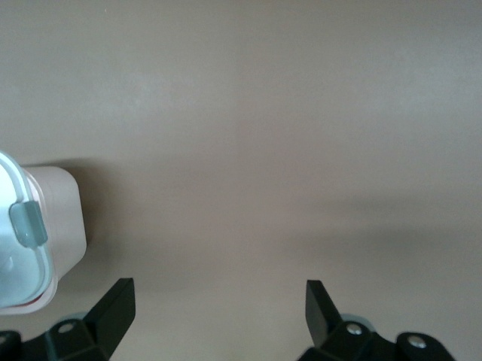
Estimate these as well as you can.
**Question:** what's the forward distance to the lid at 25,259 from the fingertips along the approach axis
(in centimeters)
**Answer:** 24.6 centimeters forward.

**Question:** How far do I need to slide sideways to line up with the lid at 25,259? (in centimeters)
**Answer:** Approximately 29.9 centimeters left.

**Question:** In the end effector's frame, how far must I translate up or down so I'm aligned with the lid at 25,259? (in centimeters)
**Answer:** It's 8.1 centimeters down in the gripper's frame.

